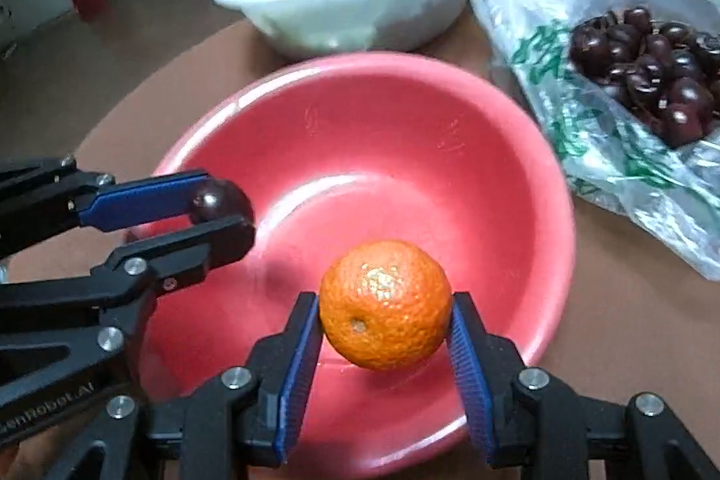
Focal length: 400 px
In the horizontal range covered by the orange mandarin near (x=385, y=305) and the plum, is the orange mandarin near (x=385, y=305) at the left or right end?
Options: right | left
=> right
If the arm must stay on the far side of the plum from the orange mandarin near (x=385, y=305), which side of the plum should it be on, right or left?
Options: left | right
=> left
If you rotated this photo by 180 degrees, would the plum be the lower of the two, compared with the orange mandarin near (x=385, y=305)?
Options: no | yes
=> yes
